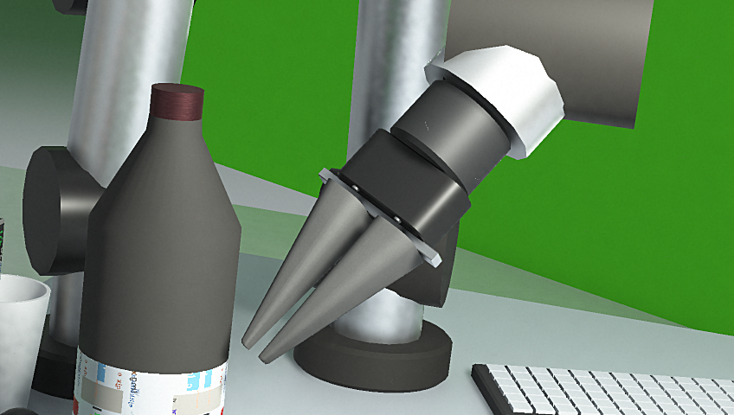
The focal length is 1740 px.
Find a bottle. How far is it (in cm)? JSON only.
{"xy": [159, 274], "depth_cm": 96.7}
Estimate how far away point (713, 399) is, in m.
1.50
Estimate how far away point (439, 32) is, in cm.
139.3
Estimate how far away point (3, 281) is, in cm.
134.4
